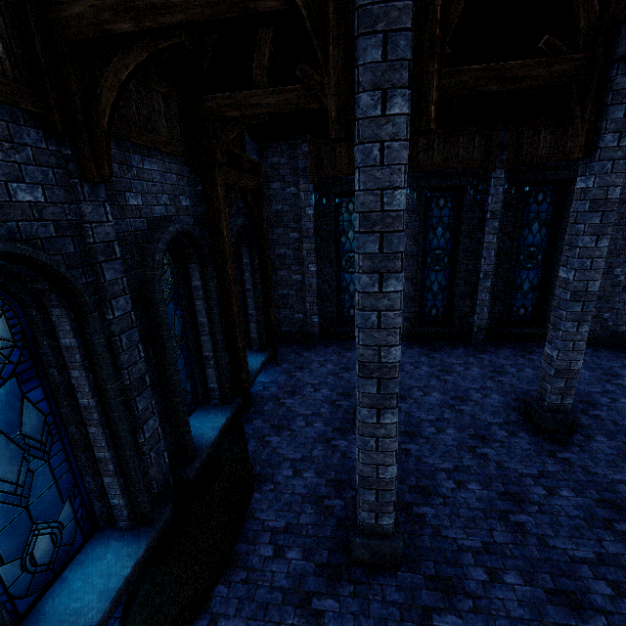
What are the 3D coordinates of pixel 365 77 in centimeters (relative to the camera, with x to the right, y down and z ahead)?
(46, -206, 274)

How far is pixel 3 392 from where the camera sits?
128 inches

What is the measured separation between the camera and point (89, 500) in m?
4.28

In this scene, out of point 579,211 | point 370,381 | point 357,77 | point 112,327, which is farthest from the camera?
point 579,211

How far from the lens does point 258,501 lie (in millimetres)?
5547

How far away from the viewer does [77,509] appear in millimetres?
4102

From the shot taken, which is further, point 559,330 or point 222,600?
point 559,330

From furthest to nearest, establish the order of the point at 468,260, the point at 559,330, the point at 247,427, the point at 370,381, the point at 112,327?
the point at 468,260, the point at 247,427, the point at 559,330, the point at 112,327, the point at 370,381

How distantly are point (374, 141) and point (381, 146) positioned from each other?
0.28 feet

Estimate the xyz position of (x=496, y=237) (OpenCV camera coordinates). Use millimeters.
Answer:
(5933, -2452, 10125)

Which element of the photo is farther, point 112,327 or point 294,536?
point 294,536

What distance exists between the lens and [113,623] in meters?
3.96

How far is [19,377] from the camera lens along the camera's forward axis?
340 centimetres

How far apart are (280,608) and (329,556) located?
0.91m

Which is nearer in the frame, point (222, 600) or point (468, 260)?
point (222, 600)

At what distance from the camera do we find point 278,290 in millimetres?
11781

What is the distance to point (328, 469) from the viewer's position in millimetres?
6168

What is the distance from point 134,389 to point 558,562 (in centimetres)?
645

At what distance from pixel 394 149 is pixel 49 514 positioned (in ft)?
18.3

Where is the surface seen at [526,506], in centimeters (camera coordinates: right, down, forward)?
(356, 322, 521)

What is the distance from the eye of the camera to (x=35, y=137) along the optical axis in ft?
10.5

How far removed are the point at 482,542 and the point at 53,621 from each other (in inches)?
218

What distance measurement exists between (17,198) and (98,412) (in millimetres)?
2495
